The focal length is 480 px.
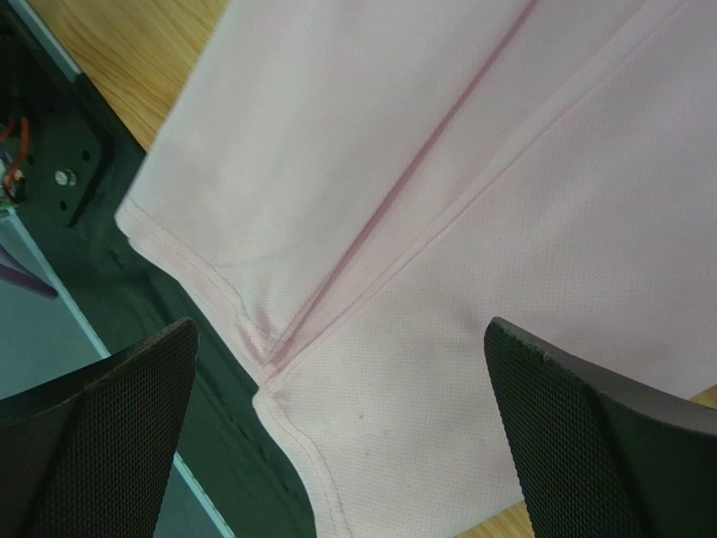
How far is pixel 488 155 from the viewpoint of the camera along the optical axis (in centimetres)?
17.6

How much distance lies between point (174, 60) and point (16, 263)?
20.6cm

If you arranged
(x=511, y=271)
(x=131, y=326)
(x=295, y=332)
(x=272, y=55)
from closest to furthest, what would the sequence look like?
1. (x=511, y=271)
2. (x=272, y=55)
3. (x=295, y=332)
4. (x=131, y=326)

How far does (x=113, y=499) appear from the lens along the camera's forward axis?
94 mm

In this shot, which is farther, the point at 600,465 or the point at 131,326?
the point at 131,326

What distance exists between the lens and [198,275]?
254mm

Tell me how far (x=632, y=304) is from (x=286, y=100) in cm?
15.8

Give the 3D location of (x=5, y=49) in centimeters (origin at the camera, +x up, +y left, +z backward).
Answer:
(12.6, 20.3, -26.8)

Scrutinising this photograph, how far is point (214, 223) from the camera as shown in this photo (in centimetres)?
24.3

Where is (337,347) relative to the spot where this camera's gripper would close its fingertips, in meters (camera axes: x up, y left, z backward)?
(-0.020, 0.005, -0.073)

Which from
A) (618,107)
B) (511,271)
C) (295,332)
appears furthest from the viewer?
(295,332)

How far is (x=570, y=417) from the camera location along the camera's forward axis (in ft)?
0.309

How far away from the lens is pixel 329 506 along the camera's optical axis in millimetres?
236

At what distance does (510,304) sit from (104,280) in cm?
23.8

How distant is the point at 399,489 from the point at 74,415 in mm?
172

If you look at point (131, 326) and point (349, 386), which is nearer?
point (349, 386)

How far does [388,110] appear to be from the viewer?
19.0cm

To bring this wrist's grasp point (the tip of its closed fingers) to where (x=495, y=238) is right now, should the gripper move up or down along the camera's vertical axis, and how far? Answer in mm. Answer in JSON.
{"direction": "up", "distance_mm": 28}

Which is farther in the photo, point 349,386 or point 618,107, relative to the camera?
point 349,386

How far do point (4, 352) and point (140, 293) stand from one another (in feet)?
0.600

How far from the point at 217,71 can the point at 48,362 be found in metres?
0.250

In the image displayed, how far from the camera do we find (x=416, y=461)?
0.214 meters

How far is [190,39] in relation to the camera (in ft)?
0.753

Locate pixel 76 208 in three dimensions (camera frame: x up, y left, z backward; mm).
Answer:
(36, 168, -280)

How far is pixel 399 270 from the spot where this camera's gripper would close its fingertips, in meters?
0.058

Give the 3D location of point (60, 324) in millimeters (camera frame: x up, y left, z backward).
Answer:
(-38, 204, -322)

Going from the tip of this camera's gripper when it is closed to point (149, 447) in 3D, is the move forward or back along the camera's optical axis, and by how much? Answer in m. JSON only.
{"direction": "back", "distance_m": 0.039}
